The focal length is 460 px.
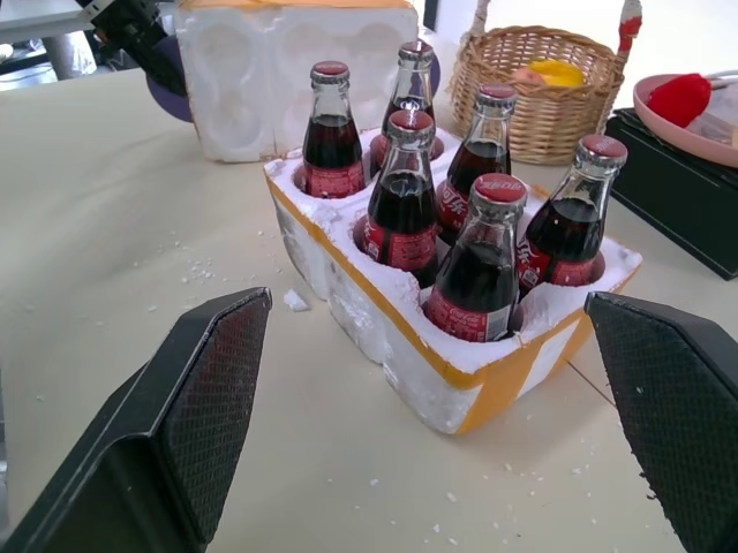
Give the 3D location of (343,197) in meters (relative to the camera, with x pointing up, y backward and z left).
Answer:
(0.062, -0.360, 0.016)

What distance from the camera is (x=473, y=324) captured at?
10.25 inches

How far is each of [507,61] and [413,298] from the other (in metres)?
0.547

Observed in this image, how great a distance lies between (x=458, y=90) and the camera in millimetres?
570

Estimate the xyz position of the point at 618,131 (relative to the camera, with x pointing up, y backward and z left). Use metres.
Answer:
(0.158, -0.494, -0.279)

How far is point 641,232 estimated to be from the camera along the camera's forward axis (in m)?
0.490

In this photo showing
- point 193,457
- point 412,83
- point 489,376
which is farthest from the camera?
point 412,83

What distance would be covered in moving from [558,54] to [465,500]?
0.610 metres

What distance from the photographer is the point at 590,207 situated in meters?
0.266

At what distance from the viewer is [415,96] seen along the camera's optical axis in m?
0.370

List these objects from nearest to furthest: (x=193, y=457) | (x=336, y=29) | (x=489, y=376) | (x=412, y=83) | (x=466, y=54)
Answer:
(x=193, y=457), (x=489, y=376), (x=412, y=83), (x=336, y=29), (x=466, y=54)

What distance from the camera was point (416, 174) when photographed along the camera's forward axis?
278mm

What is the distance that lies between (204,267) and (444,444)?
10.52 inches

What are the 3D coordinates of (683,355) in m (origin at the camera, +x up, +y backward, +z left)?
(-0.012, -0.070, -0.050)

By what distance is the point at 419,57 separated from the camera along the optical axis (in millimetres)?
349

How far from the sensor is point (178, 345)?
0.070 m

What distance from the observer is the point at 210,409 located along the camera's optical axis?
0.228 ft

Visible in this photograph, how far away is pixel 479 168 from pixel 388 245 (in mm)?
85

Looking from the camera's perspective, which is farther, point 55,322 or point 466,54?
point 466,54

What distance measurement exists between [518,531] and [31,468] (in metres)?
0.320

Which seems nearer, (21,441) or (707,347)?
(707,347)

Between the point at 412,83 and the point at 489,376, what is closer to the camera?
the point at 489,376

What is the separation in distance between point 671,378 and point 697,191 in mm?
489
